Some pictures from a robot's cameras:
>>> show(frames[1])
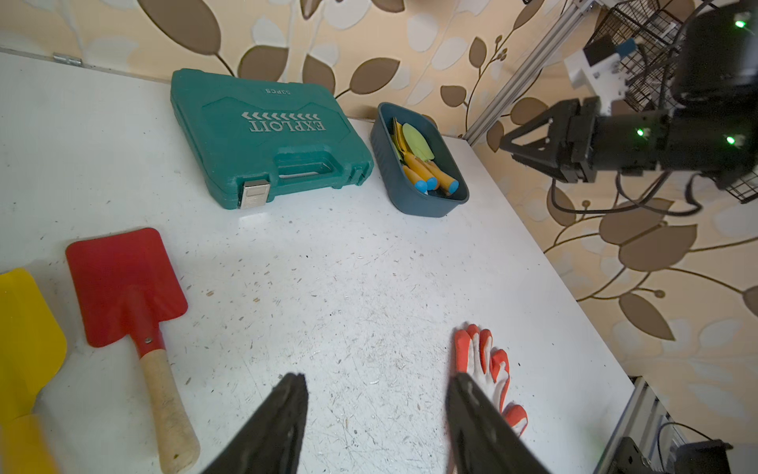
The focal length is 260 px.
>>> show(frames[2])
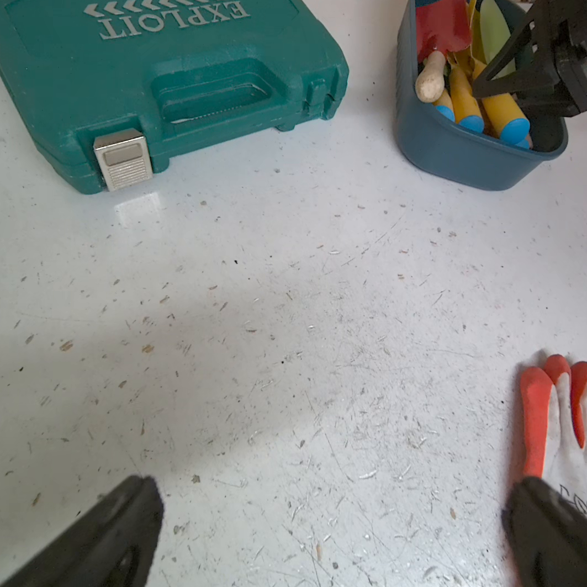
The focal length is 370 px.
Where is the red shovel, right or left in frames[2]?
right

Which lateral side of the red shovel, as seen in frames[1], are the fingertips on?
right

